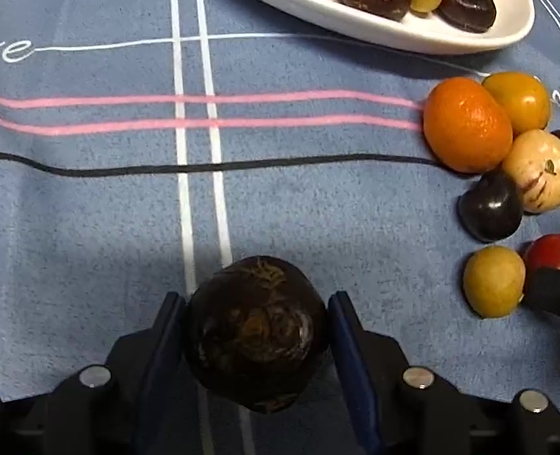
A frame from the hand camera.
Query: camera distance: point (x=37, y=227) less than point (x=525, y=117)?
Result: yes
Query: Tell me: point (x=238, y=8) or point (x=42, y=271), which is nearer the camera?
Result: Looks like point (x=42, y=271).
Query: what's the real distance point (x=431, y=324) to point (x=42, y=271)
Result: Roughly 0.145 m in a straight line.
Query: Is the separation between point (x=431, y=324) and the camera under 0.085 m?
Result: no
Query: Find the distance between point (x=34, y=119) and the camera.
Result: The depth is 0.141 m.
